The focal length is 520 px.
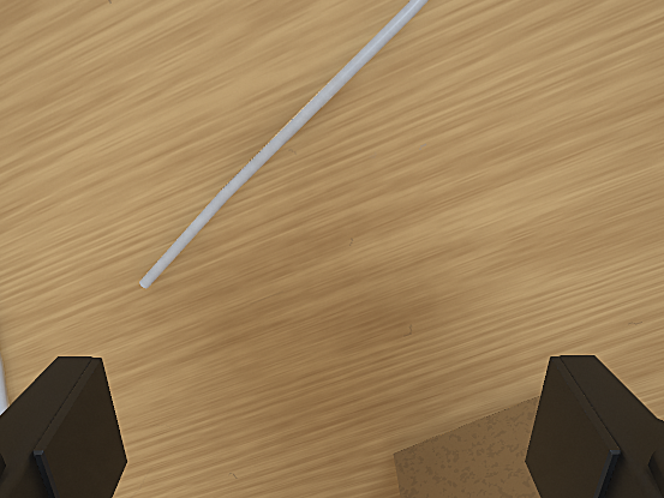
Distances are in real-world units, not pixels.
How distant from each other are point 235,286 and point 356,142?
70 mm

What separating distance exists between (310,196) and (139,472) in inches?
6.33

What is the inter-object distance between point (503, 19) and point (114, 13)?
11.5cm

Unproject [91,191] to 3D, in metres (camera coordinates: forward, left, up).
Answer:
(0.177, 0.083, 0.020)

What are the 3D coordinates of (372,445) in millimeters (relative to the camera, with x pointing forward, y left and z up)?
(235, -19, -91)

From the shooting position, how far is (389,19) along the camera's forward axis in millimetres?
155

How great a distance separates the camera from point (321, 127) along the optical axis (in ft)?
0.555

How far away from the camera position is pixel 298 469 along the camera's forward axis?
0.241m

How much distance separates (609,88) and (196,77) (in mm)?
130

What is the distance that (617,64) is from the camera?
0.163 metres

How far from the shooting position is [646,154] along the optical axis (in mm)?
176

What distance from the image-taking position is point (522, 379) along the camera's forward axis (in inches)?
8.65

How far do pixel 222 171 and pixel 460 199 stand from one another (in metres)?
0.083

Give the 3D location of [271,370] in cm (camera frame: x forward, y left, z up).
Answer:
(21.4, 2.5, -5.1)

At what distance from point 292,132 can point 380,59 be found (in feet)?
0.114

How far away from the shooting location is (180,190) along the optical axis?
0.582 ft

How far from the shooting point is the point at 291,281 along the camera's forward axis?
19.5 centimetres

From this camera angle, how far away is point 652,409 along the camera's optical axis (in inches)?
9.04
